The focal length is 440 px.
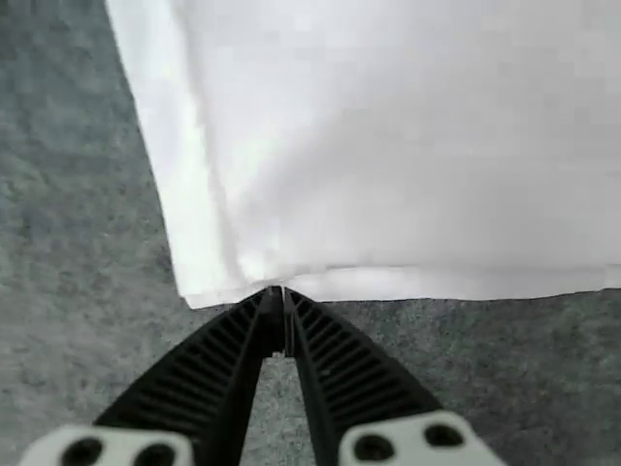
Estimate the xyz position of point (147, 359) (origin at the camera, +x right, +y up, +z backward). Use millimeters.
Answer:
(-58, -50, -170)

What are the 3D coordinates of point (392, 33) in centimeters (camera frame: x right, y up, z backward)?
(2.6, 5.4, -12.3)

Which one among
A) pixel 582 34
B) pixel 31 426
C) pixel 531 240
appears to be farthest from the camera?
pixel 31 426

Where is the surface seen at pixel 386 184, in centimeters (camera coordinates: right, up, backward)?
(2.8, 1.4, -14.2)

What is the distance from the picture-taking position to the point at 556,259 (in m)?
0.156

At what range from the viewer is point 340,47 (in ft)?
0.408

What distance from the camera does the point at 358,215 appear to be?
14.7 cm

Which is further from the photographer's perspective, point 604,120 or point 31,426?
point 31,426

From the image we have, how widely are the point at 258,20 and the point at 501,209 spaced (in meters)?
0.096

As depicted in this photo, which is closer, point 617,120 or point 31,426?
point 617,120

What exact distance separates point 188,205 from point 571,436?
0.620 feet

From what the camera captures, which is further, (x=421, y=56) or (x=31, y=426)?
(x=31, y=426)

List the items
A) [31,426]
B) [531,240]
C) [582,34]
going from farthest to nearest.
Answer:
[31,426] > [531,240] > [582,34]

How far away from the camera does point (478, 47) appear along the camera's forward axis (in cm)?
12.5

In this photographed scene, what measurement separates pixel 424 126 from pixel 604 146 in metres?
0.058

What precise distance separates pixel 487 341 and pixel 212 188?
0.385 feet

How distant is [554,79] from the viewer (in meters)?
0.129

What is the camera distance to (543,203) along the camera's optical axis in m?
0.147

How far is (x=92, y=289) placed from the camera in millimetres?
157

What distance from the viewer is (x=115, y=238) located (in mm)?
149

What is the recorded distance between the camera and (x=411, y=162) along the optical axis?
140mm

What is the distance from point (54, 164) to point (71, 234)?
0.079 feet
